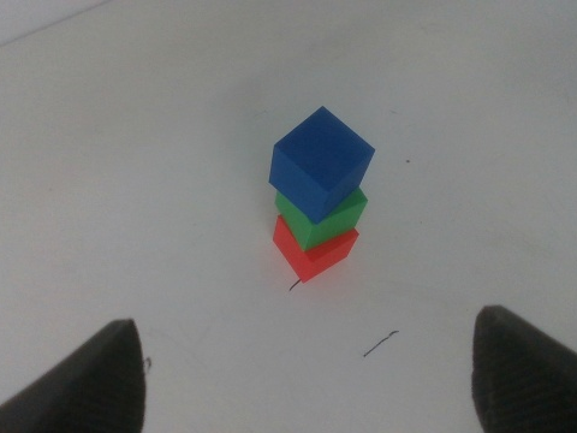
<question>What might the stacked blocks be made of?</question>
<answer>Possibly plastic or painted wood</answer>
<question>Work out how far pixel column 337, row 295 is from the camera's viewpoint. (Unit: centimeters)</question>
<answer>About 47.7 centimetres.</answer>
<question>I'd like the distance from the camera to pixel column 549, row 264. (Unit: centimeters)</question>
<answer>Close to 50.7 centimetres.</answer>
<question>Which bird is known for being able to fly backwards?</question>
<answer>The hummingbird</answer>
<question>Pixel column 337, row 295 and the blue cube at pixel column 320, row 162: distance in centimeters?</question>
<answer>It comes to 16.0 centimetres.</answer>
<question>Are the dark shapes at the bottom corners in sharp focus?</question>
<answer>No, they're blurry</answer>
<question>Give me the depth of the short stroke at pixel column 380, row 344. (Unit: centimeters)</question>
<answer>The depth is 45.8 centimetres.</answer>
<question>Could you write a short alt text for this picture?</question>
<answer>A small tower of coloured cubes stands on a pale, marked surface between two dark gripper tips.</answer>
